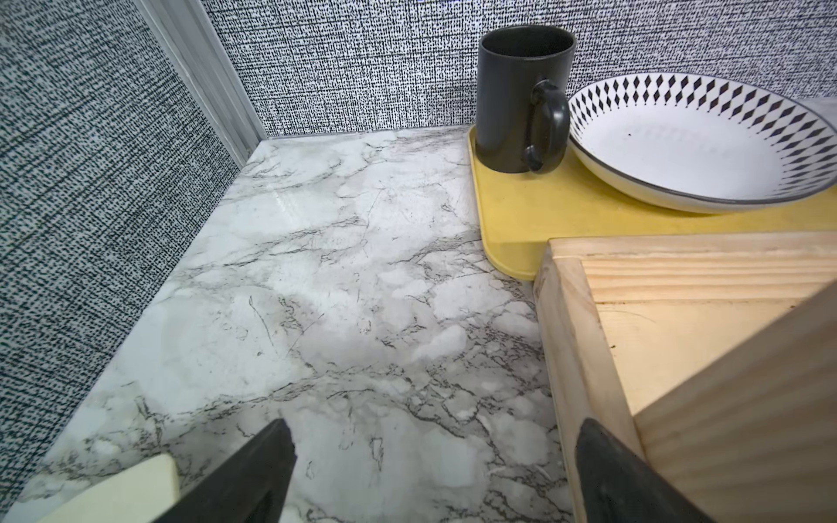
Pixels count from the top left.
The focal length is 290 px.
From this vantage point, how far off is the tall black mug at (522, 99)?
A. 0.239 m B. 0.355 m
A.
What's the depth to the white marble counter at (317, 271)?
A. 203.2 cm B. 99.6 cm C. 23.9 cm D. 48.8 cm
C.
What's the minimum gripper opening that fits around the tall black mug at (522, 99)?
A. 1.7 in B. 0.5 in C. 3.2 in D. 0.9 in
C.
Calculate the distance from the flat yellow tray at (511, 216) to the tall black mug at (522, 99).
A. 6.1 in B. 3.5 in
B.
